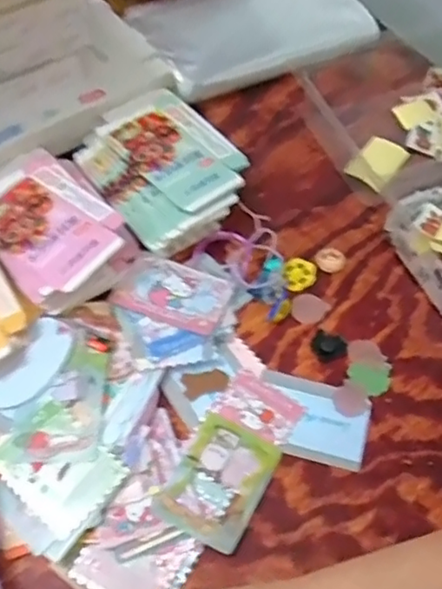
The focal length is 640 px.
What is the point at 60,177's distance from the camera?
56.0 cm

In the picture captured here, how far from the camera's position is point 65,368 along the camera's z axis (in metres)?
0.488

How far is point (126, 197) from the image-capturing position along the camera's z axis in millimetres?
567

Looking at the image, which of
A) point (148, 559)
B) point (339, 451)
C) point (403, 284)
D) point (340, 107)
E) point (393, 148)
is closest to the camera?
point (148, 559)

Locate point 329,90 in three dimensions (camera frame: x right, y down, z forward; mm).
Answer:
(120, -225, 723)

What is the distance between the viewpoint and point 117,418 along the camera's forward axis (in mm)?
464

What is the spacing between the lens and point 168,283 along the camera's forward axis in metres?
0.542

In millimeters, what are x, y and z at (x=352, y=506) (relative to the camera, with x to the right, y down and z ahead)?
(94, 152, 449)

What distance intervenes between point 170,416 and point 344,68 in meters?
0.429

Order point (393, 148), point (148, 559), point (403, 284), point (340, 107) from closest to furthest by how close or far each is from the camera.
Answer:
point (148, 559) < point (403, 284) < point (393, 148) < point (340, 107)

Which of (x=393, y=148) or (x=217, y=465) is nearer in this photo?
(x=217, y=465)

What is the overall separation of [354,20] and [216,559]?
1.947ft

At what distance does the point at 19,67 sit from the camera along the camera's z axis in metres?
0.570

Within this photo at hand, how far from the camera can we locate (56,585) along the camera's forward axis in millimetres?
414

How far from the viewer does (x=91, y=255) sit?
50.9cm

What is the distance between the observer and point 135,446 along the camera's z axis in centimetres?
45.4

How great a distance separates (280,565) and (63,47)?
468mm

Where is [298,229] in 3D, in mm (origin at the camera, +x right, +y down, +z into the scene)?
(70, -58, 579)

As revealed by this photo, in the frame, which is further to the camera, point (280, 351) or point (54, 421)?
point (280, 351)

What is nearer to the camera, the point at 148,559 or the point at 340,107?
the point at 148,559

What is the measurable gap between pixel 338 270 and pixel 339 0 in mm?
358

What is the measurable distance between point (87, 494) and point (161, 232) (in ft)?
0.731

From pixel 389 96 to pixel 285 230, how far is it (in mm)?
214
